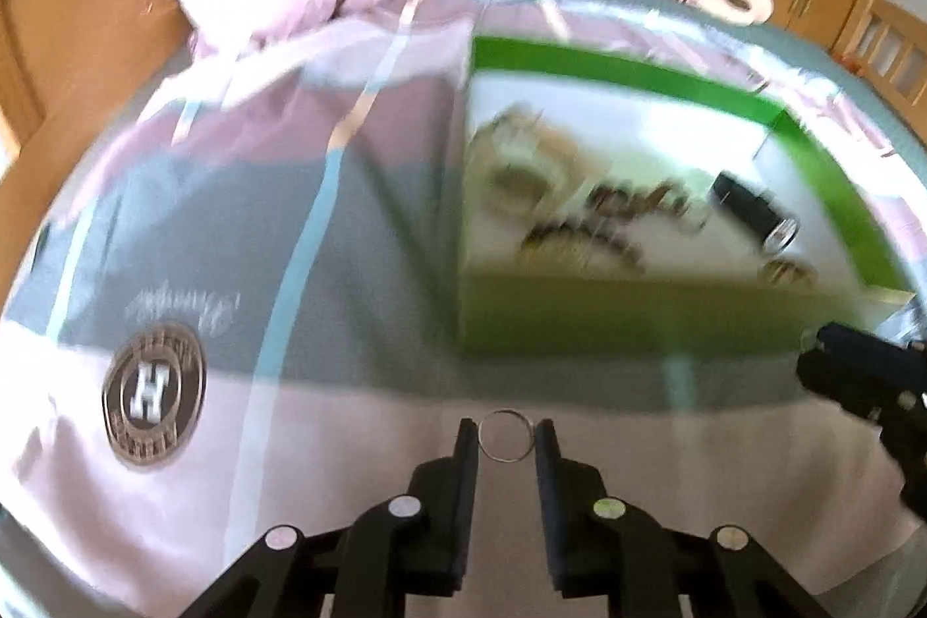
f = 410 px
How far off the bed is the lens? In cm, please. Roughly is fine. The camera is 17 cm above the bed.
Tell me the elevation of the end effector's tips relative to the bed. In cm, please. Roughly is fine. The tool tip's height over the bed is 4 cm.
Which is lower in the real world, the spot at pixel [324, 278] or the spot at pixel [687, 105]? The one that's lower is the spot at pixel [324, 278].
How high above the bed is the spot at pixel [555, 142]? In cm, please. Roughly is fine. The spot at pixel [555, 142] is 5 cm above the bed.
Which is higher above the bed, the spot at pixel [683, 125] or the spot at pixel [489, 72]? The one that's higher is the spot at pixel [489, 72].
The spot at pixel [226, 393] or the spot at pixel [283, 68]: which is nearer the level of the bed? Of the spot at pixel [226, 393] and the spot at pixel [283, 68], the spot at pixel [226, 393] is lower.
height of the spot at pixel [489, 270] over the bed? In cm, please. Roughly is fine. Measured up from the bed, the spot at pixel [489, 270] is at 7 cm.
